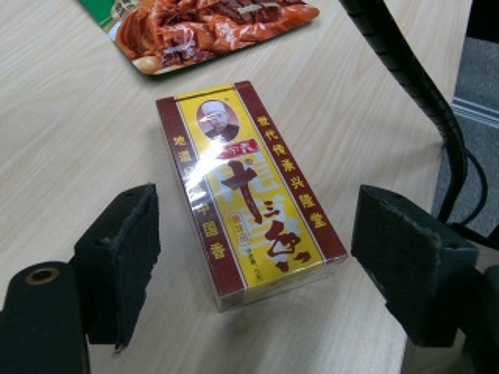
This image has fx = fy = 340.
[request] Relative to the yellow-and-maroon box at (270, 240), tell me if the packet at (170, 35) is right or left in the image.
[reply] Left
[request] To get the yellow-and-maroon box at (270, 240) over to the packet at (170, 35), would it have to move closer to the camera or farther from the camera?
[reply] Farther
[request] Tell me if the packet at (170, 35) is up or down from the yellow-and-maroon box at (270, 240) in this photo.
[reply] Up
